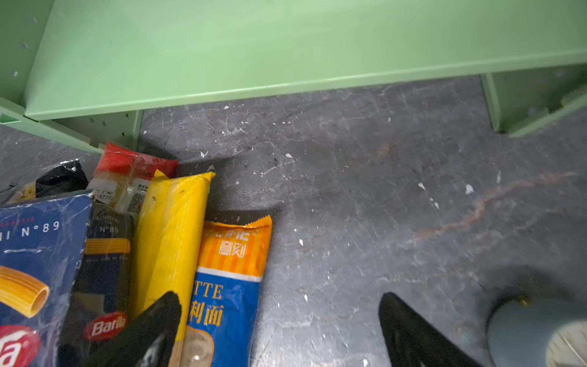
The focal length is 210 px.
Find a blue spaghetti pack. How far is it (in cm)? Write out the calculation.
Pixel: (233, 246)
Endpoints: (194, 286), (259, 297)
Apparent size = √((259 − 194)² + (297 − 286)²) = 66 px
True size ≈ 6.6 cm
Distance from the camera = focal length × true size / apparent size = 210 × 6.6 / 66 = 21.0 cm
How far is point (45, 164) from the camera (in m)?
0.35
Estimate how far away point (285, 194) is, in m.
0.26
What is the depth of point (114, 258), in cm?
18.2
